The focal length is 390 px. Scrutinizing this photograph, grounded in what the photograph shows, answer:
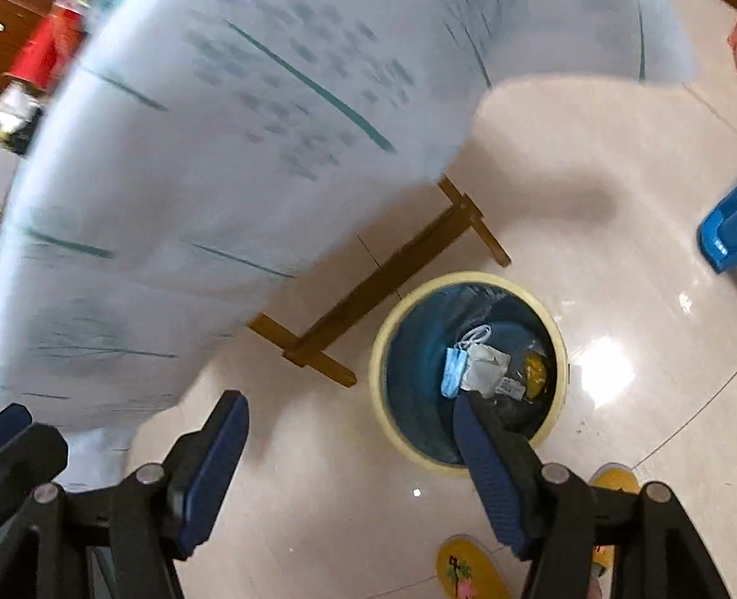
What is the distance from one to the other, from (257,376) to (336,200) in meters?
0.762

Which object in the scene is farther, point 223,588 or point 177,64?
point 223,588

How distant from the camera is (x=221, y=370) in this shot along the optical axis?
3.178 ft

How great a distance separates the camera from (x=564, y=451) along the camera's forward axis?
53.8cm

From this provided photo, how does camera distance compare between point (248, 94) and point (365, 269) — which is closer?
point (248, 94)

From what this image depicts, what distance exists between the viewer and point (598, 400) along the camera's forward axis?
0.528 m

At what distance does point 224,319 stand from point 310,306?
0.591 meters

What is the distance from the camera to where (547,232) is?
0.622m

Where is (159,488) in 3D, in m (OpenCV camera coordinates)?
(-0.044, 0.040, 0.066)

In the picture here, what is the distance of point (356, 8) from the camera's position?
0.131 meters

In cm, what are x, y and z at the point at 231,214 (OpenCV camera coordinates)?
(-7.3, -4.6, 19.5)

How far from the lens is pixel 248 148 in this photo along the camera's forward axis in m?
0.166

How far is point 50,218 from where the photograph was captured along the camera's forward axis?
0.441 ft

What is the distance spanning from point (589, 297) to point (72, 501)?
0.670 m

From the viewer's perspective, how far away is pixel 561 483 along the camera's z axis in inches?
2.71

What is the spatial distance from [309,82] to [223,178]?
6.2 centimetres

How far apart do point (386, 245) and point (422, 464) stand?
0.484 m

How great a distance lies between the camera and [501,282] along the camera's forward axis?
415mm

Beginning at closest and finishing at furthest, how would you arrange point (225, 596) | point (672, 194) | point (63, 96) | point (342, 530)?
point (63, 96) < point (672, 194) < point (342, 530) < point (225, 596)

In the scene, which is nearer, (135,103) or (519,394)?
(135,103)

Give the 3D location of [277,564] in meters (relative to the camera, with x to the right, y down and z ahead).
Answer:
(-0.215, 0.652, 0.766)

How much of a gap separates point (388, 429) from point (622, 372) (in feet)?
1.291

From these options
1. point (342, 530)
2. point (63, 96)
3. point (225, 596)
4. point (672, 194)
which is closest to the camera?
point (63, 96)
